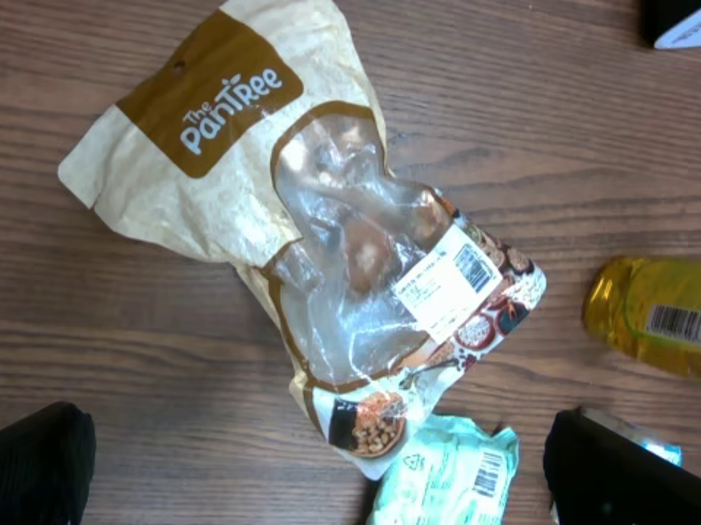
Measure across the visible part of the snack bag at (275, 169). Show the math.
Physical size ≈ 21.1 cm
Edge pixels: (166, 63), (473, 362)
Apparent size = √((473 − 166)² + (362 − 63)²) = 429 px
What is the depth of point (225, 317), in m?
0.25
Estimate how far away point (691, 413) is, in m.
0.31
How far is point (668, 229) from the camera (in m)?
0.30
